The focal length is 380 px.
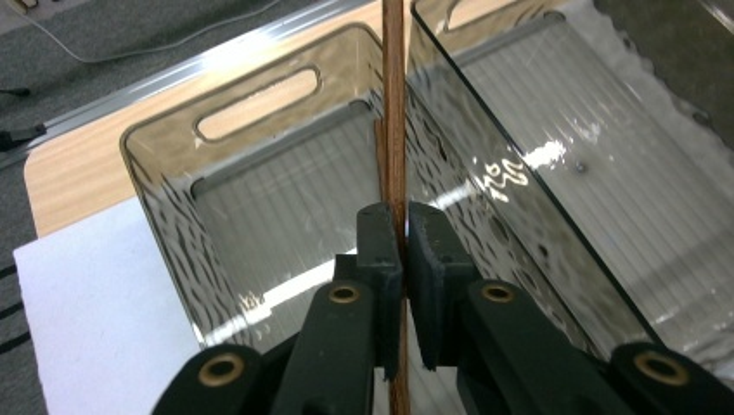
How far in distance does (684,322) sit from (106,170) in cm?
42.9

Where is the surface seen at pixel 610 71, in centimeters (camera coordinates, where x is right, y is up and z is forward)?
(19.2, 10.8, 29.4)

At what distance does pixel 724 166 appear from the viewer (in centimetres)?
25.7

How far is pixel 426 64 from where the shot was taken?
0.235 meters

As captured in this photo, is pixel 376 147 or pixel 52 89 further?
pixel 52 89

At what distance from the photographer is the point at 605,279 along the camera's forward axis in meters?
0.173

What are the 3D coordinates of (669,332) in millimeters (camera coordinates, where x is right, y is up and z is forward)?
(188, -78, 232)

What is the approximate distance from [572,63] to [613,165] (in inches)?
3.57

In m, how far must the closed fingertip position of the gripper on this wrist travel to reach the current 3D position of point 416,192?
0.153

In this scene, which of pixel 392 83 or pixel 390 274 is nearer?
pixel 390 274

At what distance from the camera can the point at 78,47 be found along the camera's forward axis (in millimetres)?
1171

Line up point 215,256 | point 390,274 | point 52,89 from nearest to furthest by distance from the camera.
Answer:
point 390,274 < point 215,256 < point 52,89

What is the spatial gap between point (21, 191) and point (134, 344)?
3.772 ft

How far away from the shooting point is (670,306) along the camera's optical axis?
0.778 feet

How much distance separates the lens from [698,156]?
26.6 centimetres

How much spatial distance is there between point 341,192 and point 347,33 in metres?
0.104

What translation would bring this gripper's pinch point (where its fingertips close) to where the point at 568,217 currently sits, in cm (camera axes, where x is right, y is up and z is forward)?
(8.8, 0.3, 6.8)

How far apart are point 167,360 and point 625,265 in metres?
0.304

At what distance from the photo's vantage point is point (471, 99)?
0.208m

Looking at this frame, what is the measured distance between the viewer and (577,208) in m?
0.259

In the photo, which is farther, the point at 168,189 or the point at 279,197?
the point at 279,197

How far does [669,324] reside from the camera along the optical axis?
234mm

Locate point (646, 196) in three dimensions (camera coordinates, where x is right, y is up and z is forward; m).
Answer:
(0.196, 0.008, 0.261)

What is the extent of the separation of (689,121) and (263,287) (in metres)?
0.321

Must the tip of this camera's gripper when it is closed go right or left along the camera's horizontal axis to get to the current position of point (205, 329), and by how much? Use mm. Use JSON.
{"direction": "left", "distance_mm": 87}

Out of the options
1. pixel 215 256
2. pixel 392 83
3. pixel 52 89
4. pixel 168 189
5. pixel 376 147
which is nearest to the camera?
pixel 392 83

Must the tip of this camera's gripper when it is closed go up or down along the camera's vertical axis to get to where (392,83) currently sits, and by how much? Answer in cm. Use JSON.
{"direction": "up", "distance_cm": 4.0}
